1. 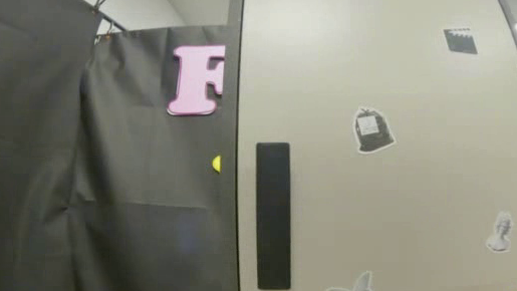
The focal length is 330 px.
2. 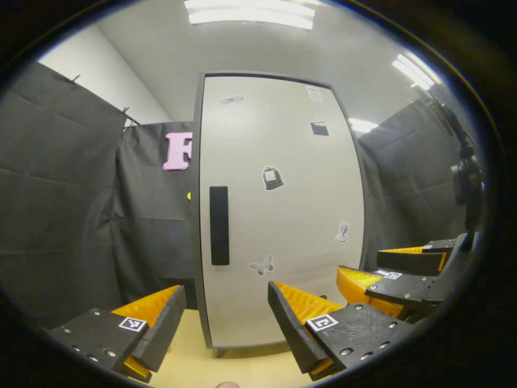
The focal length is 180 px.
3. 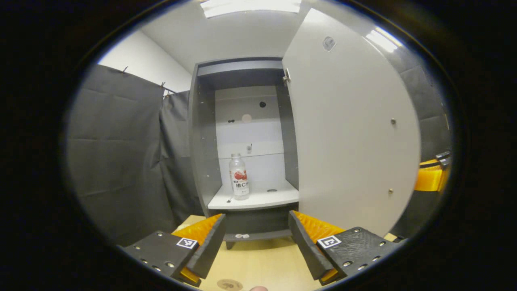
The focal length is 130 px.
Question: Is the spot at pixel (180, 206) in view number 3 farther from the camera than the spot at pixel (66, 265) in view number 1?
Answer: yep

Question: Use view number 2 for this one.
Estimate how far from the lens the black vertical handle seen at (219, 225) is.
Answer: about 12.2 inches

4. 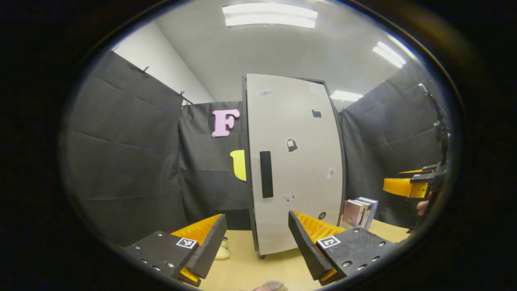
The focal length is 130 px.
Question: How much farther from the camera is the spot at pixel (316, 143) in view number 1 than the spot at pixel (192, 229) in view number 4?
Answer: 11.5 inches

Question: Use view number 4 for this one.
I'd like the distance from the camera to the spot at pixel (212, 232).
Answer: about 3.2 inches

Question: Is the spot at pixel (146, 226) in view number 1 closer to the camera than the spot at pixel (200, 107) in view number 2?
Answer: nope

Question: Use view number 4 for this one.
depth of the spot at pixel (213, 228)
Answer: about 3.5 inches

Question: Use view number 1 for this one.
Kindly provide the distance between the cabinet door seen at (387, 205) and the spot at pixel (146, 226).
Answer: about 39.5 inches

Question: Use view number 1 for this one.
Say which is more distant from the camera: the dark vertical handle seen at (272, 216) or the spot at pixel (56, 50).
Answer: the spot at pixel (56, 50)

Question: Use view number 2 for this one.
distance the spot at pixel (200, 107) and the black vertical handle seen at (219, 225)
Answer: about 13.3 inches

